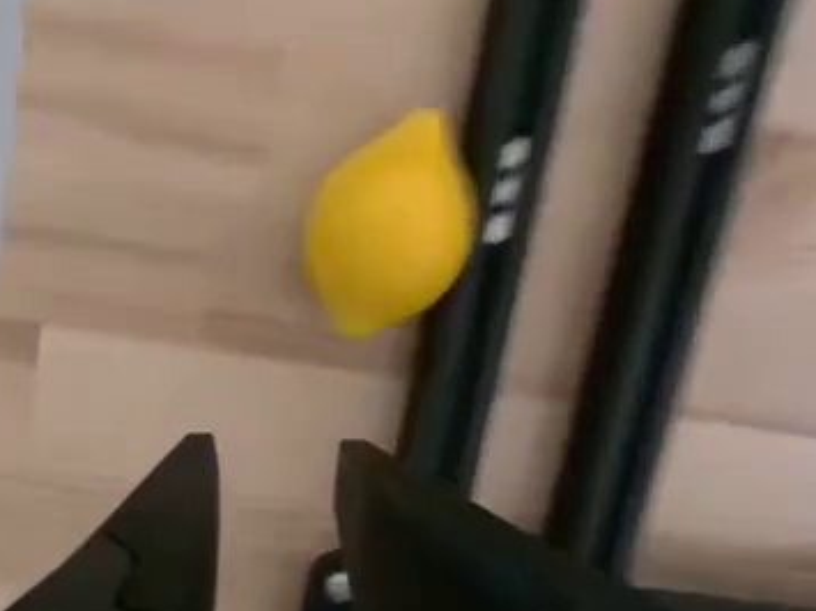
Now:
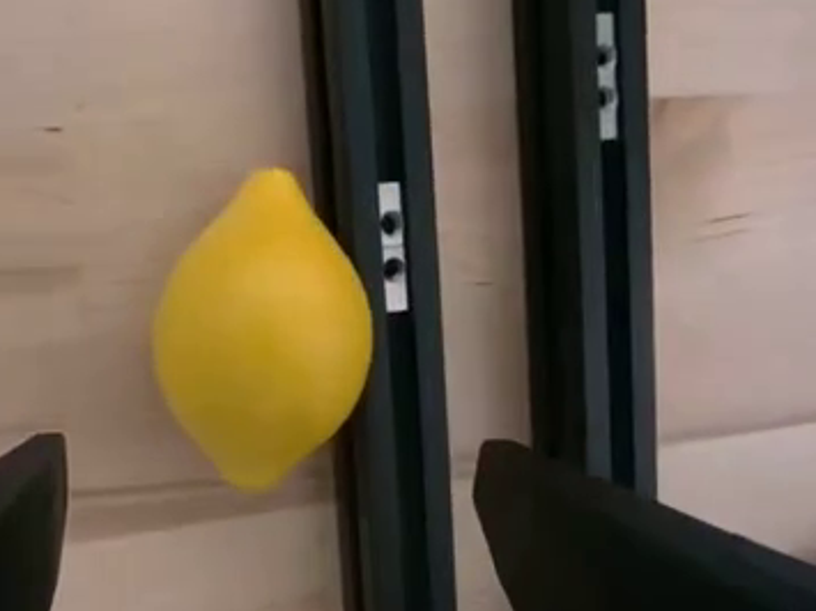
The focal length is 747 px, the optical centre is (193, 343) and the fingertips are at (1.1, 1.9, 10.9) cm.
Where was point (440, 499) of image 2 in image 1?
[486, 396]
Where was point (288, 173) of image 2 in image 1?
[439, 114]
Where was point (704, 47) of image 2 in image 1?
out of view
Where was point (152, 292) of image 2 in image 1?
[315, 184]
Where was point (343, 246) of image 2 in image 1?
[471, 177]
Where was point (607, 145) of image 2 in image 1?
[705, 158]
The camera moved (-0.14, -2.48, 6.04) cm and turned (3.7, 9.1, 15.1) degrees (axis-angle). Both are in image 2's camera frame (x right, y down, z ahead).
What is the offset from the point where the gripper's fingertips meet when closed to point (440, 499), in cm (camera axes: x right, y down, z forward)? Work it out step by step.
In image 1: (486, 396)
Lens distortion: small
Corrected for the turn = (486, 396) rotated by (-3.7, -9.1, -15.1) degrees = (368, 381)
Parallax in y = 381 - 499 = -118 px
Pixels from centre = 381 - 343 = 38 px
Depth = (focal length · move down - pixels from centre · move ahead) / parallax = (747 · (-2.48) - 38 · 6.04) / (-118) = (-1852.56 - 229.52) / (-118) = -2082.08 / (-118) = 17.6 cm
Right of the camera = (x - centre x) · depth / focal length = (440 - 193) · 17.6 / 747 = 5.8 cm
Down from the camera = (y - centre y) · depth / focal length = (499 - 343) · 17.6 / 747 = 3.7 cm
From the fingertips = (right, down, depth) - fingertips = (5.8, 3.7, 17.6) - (1.1, 1.9, 10.9) = (4.7, 1.8, 6.7) cm
If I closed now, would that point be between the fingertips? no
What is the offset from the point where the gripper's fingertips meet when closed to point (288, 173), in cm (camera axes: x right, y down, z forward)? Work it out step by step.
In image 1: (439, 114)
Lens distortion: small
Corrected for the turn = (439, 114) rotated by (-3.7, -9.1, -15.1) degrees = (253, 134)
Parallax in y = 134 - 173 = -39 px
Pixels from centre = 134 - 343 = -209 px
Depth = (focal length · move down - pixels from centre · move ahead) / parallax = (747 · (-2.48) - (-209) · 6.04) / (-39) = (-1852.56 - (-1262.36)) / (-39) = -590.2 / (-39) = 15.1 cm
Right of the camera = (x - centre x) · depth / focal length = (288 - 193) · 15.1 / 747 = 1.9 cm
Down from the camera = (y - centre y) · depth / focal length = (173 - 343) · 15.1 / 747 = -3.4 cm
From the fingertips = (right, down, depth) - fingertips = (1.9, -3.4, 15.1) - (1.1, 1.9, 10.9) = (0.8, -5.3, 4.2) cm
If I closed now, would that point be between the fingertips? no
